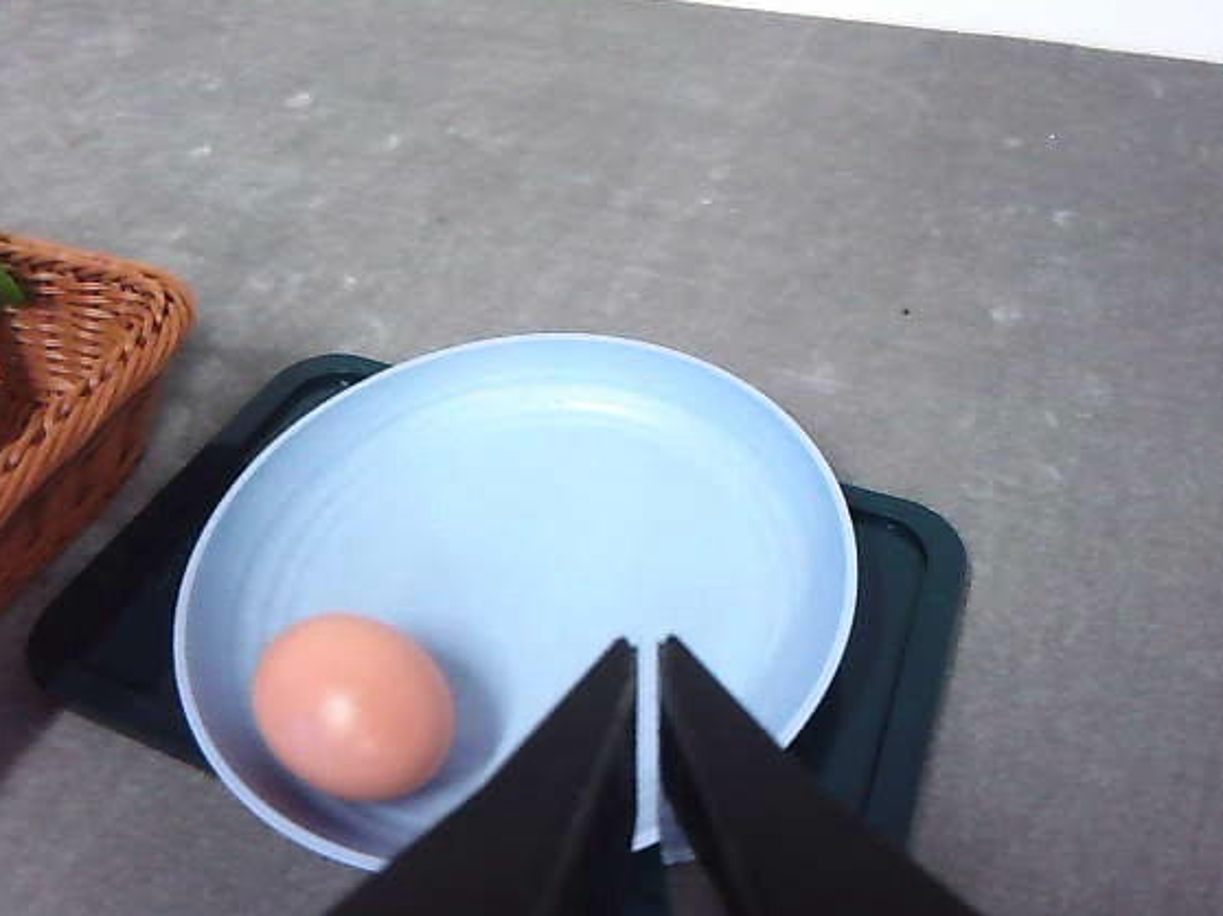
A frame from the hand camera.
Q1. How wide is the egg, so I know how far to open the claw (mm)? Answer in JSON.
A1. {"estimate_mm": 54}

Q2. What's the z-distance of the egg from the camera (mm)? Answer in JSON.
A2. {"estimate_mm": 247}

